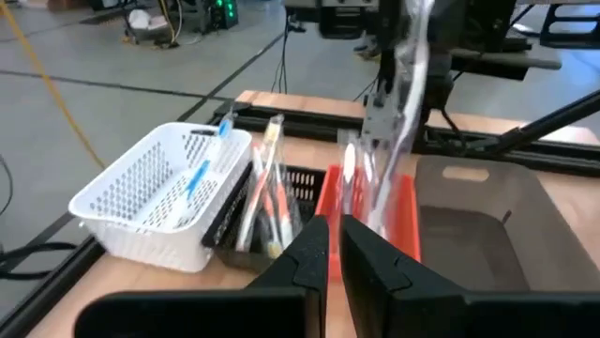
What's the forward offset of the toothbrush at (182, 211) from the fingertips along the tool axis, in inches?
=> 11.1 in
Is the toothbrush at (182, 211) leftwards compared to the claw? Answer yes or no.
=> yes
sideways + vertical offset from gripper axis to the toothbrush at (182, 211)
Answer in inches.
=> left 7.0 in / down 5.5 in
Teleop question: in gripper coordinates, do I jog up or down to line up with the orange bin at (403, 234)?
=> down
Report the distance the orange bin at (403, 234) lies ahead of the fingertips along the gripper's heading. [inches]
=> 8.5 in
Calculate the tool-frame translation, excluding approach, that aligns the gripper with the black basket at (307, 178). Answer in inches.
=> left 0.2 in / down 3.8 in
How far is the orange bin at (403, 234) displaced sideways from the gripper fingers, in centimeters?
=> right 10.9 cm
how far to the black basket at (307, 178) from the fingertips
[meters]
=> 0.312 m
